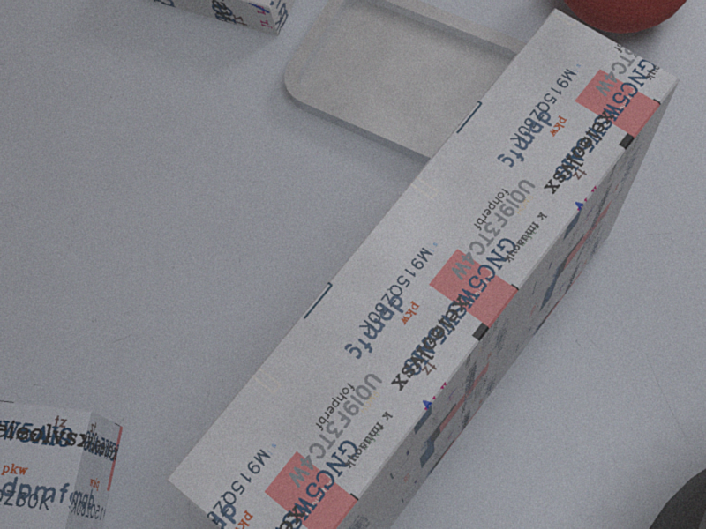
Prompt: Which is closer to the camera if you compare the spot at (101,486) and the tray at pixel (396,70)? Tell me briefly.
Response: The closer one is the spot at (101,486).

Prompt: Tell me the distance from the viewpoint to the spot at (349,68). Tell me briefly.
Response: I'd estimate 0.51 meters.

Prompt: Compute the depth of the box at pixel (436,295) in camera coordinates. Tell me briefly.
Response: Close to 0.31 meters.

